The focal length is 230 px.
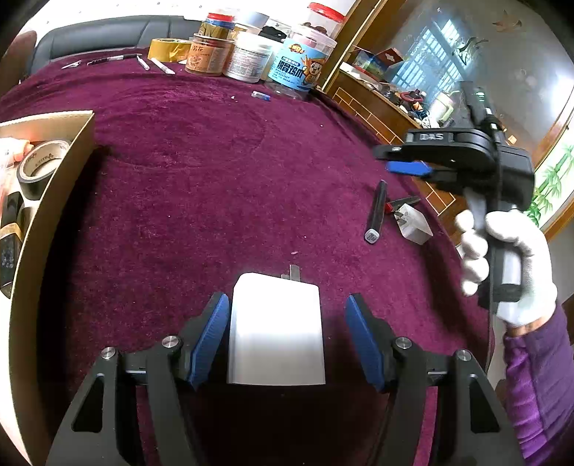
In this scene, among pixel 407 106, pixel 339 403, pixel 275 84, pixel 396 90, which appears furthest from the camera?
pixel 396 90

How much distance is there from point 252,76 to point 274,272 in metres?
0.416

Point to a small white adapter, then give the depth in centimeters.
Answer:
[413, 224], 25.1 centimeters

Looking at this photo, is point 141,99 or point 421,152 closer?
point 421,152

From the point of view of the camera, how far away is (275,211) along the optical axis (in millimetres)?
186

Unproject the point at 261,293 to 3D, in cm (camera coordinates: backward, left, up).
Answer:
(-11.4, 1.3, -3.1)

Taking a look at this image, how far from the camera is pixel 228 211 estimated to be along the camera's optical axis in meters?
0.163

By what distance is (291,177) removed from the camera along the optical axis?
0.227 m

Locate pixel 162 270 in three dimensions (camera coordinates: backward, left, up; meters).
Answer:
(-0.115, 0.071, -0.021)

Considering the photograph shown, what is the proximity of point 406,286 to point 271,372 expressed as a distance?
17.6cm

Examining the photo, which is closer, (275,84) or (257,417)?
(257,417)

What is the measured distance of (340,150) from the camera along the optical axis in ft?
1.103

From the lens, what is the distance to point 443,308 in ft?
0.710

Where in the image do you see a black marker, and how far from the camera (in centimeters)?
(375, 211), 23.4 centimeters

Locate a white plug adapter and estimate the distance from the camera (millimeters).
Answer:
[276,330], 103 millimeters

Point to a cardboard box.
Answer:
[52,198]

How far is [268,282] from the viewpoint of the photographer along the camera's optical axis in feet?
0.391

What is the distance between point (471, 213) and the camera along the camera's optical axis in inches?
5.89

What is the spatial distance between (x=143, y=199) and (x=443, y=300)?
33.2cm

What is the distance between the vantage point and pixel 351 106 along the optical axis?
1.089 meters
